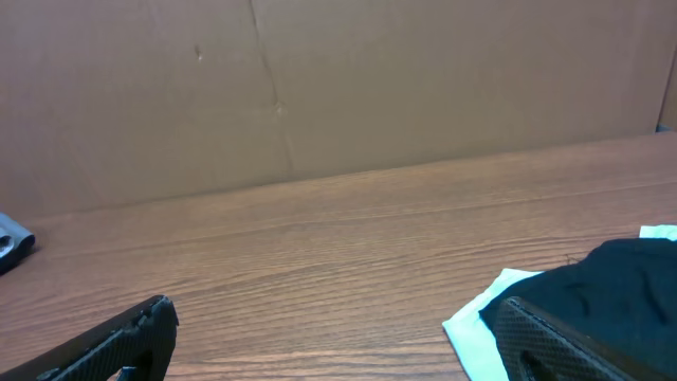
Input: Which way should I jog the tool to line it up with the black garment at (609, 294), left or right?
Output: Right, I think.
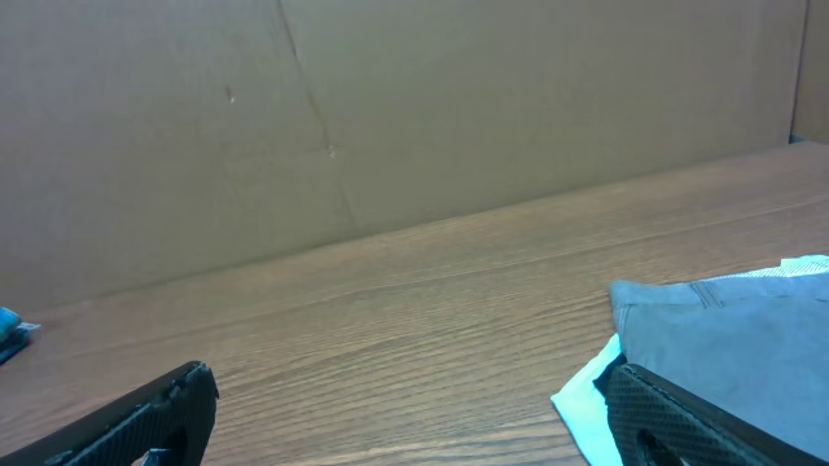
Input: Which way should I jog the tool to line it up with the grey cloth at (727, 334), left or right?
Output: Right, I think.
